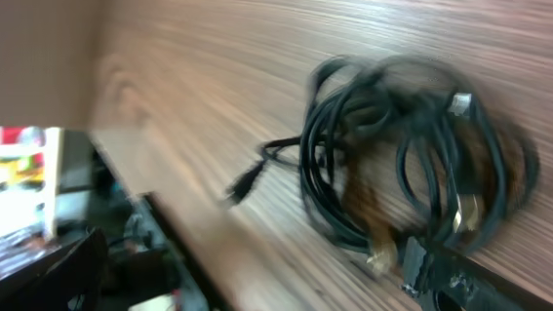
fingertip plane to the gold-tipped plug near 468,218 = 7.4 cm
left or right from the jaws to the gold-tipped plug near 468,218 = right
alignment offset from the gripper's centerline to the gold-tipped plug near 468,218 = 12.0 cm right, 4.9 cm down
